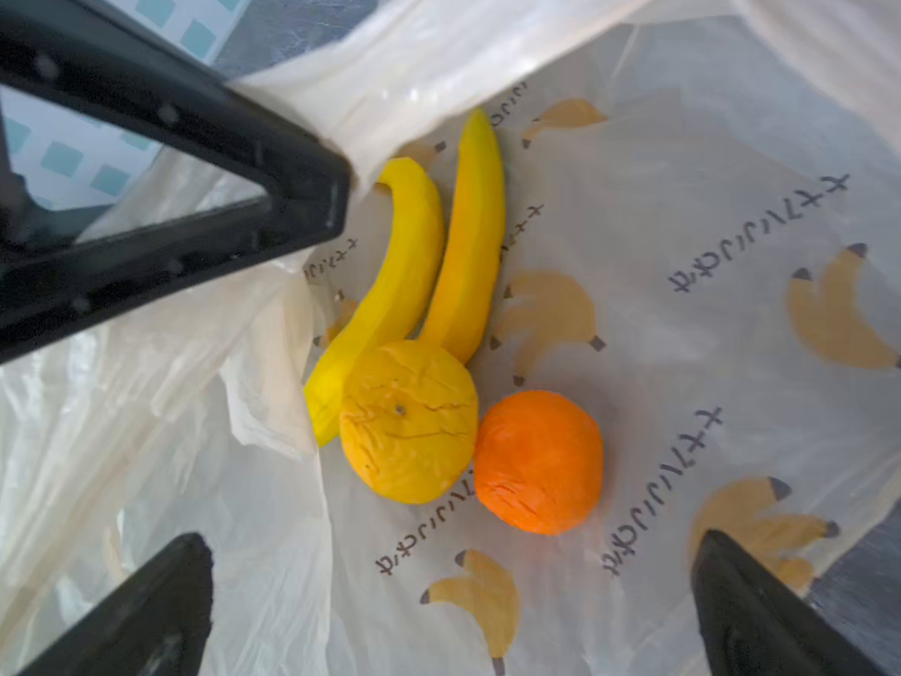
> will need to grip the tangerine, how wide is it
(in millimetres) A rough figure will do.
59 millimeters
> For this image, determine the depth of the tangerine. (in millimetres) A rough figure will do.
223 millimeters
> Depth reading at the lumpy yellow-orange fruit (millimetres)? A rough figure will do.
220 millimeters
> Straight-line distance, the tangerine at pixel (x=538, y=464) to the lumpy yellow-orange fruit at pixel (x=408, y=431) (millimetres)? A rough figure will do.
59 millimeters
